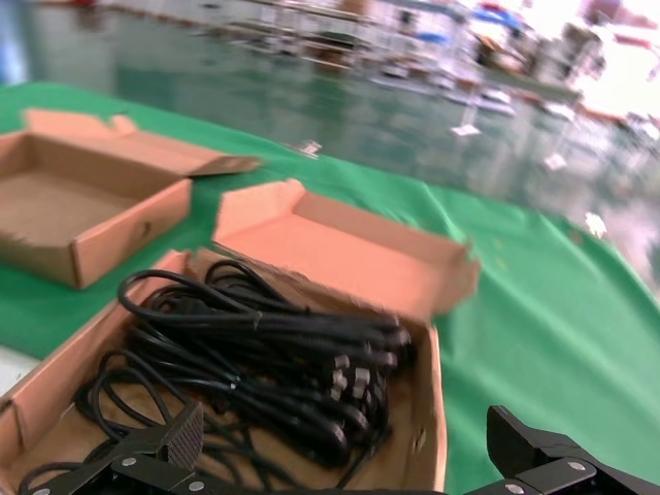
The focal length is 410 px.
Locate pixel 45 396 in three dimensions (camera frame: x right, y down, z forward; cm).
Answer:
(-17.8, 9.1, 24.8)

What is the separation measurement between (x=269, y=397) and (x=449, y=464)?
0.139m

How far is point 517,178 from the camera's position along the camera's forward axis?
9.098 ft

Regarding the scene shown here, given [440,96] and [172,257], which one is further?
[440,96]

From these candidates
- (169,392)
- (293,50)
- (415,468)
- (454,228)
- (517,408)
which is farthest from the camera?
(293,50)

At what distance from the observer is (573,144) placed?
3.494 metres

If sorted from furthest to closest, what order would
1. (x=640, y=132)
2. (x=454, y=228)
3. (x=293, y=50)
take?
(x=293, y=50) → (x=640, y=132) → (x=454, y=228)

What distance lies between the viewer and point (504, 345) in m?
0.403

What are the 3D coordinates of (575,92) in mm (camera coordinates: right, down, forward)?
(1522, -982, 2495)

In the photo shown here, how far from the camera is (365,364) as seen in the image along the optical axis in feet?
0.867

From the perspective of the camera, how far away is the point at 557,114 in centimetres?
415.9

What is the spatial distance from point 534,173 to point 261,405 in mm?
3094

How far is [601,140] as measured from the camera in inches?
144.47

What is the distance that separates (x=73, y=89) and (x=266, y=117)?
244.6 cm

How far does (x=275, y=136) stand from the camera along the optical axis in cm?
290.0

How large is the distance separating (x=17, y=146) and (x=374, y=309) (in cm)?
50.8

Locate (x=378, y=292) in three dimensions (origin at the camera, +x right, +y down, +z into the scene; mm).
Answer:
(49, 45, 428)

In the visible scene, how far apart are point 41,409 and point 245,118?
10.132 ft

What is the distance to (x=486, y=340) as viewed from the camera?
0.404m

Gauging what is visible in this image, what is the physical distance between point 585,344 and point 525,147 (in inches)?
129.91

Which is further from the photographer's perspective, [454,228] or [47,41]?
[47,41]

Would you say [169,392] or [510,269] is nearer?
[169,392]

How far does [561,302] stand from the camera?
0.480m
